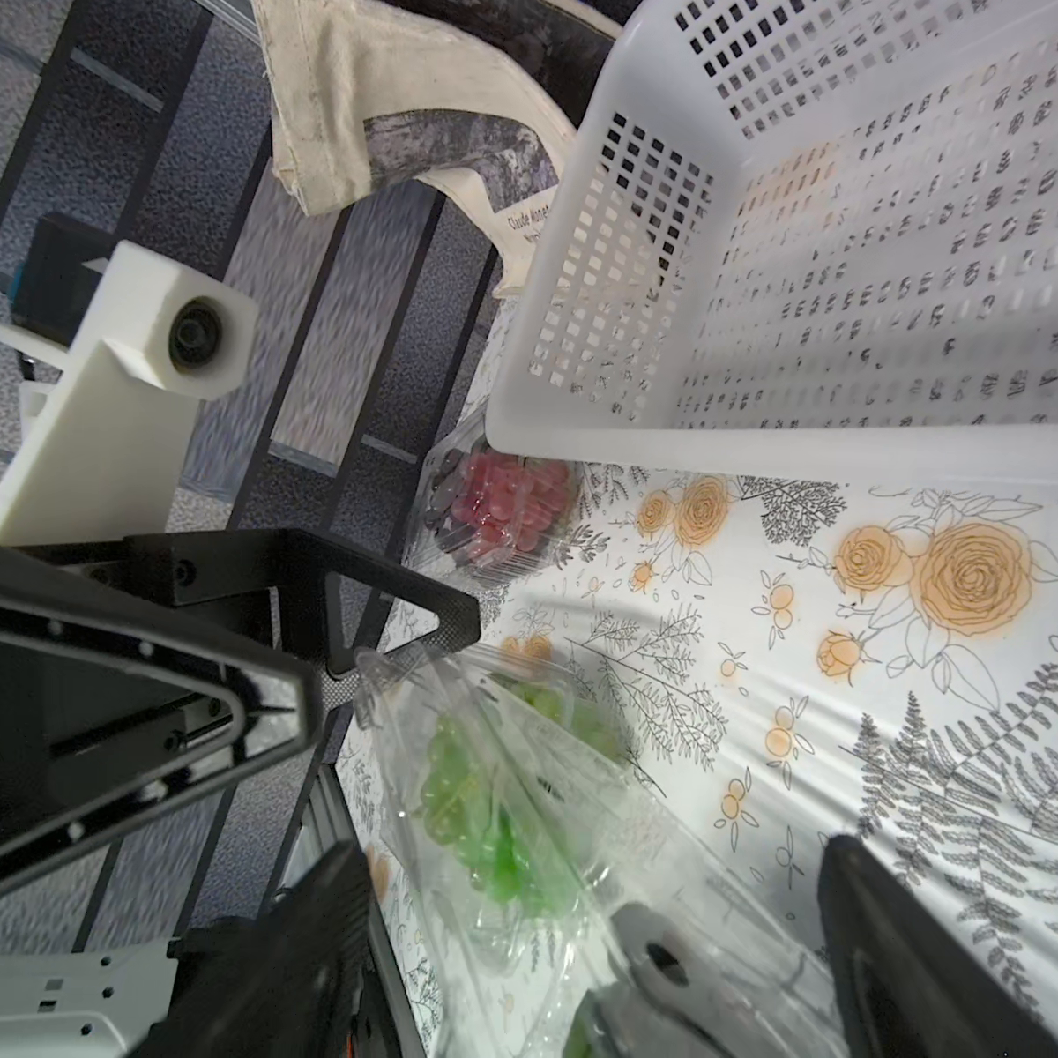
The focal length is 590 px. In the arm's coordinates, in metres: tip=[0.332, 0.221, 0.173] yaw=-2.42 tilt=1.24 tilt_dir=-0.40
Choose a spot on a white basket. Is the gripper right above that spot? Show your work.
White basket: pixel (1057, 233)
Spot straight below the gripper: (1002, 904)
Gap right in the image ~ 0.090 m
Gap up in the image ~ 0.202 m
Image right, in the arm's axes = (cos(yaw), sin(yaw)) = (cos(-2.42), sin(-2.42)) = (-0.751, -0.661)
Image up, in the arm's axes = (-sin(yaw), cos(yaw)) = (0.661, -0.751)
Move = gap right * image right + gap up * image up = 0.090 * (-0.751, -0.661) + 0.202 * (0.661, -0.751) = (0.066, -0.211) m
Goal = tip + move = (0.332, 0.221) + (0.066, -0.211) = (0.398, 0.010) m
Distance to move = sqrt(0.066**2 + (-0.211)**2) = 0.221 m
Lined up (within 0.02 m)? 0.221 >= 0.02, so no
